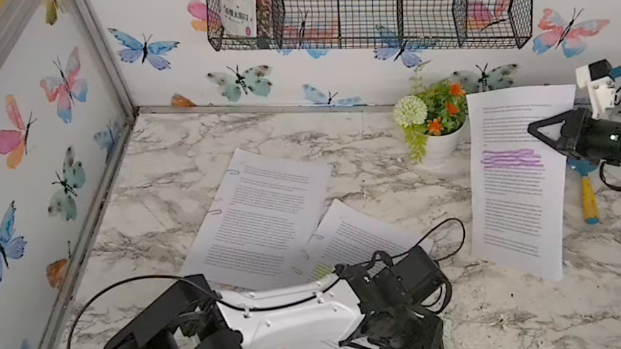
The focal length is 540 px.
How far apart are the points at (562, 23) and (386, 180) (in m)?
0.486
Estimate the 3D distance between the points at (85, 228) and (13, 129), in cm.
27.5
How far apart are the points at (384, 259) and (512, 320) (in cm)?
34.2
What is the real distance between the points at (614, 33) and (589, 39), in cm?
5.1
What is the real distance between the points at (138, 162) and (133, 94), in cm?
18.7
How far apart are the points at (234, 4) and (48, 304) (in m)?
0.642
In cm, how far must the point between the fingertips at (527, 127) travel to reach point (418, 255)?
30.3
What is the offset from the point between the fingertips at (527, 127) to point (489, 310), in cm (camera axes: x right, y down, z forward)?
-4.1, 31.3, 8.1
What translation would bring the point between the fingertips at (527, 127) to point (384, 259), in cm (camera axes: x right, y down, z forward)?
-23.3, 18.3, -14.0
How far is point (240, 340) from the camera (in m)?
0.475
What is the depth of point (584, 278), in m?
0.970
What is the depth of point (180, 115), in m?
1.249
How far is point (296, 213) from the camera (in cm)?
104.9
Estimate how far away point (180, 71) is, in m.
1.188
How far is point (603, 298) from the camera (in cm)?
94.7
